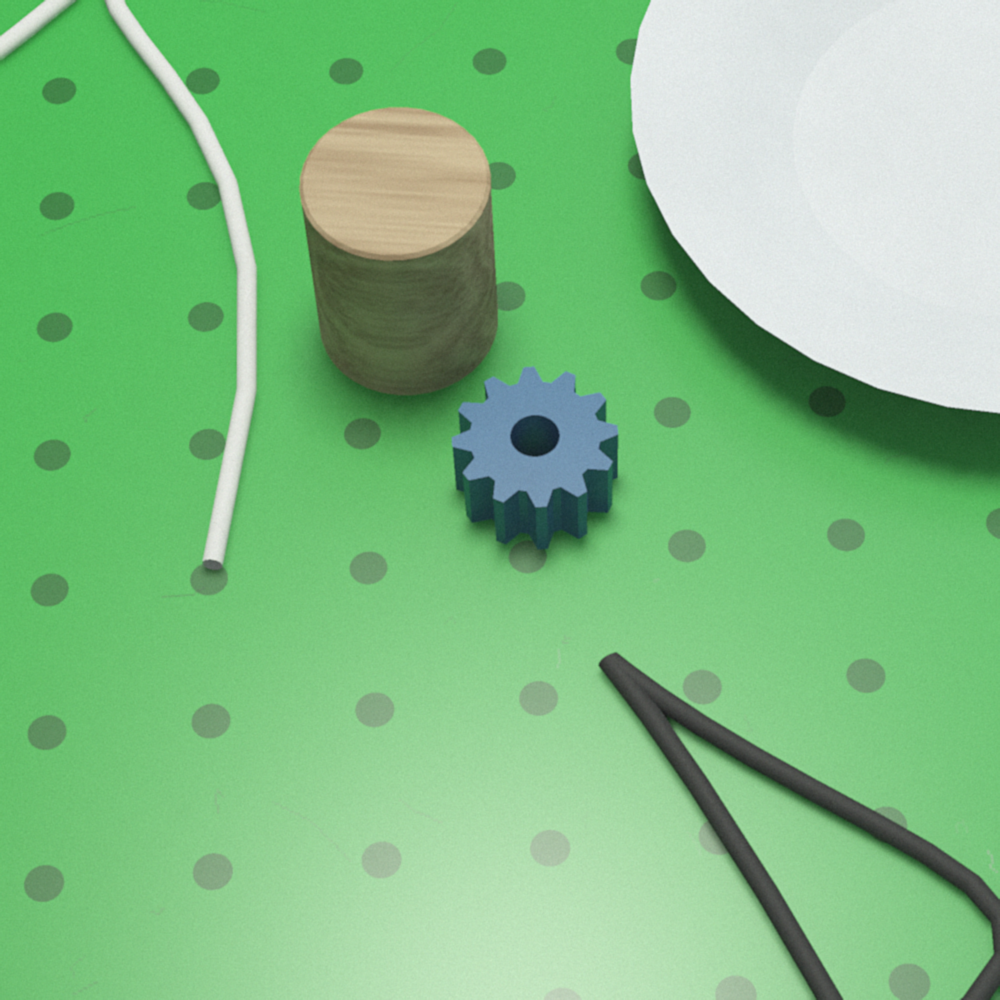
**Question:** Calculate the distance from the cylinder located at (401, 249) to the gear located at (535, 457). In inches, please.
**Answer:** 2 inches

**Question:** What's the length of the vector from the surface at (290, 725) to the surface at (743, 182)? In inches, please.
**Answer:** 6 inches

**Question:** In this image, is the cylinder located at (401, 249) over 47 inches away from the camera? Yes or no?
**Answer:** no

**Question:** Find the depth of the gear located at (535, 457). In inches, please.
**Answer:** 24 inches

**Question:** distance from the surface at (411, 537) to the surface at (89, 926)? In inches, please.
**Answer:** 4 inches

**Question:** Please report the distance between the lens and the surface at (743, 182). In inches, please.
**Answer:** 26 inches

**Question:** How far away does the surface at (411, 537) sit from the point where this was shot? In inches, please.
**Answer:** 25 inches

